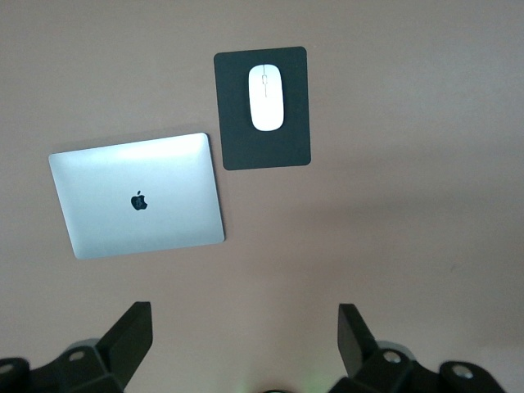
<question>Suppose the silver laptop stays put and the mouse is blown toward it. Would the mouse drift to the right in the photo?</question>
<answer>No.</answer>
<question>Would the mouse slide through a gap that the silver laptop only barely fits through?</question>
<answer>Yes.</answer>
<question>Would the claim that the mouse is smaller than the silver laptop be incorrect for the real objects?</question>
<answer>No.</answer>
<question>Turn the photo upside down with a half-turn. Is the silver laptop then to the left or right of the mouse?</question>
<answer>Right.</answer>
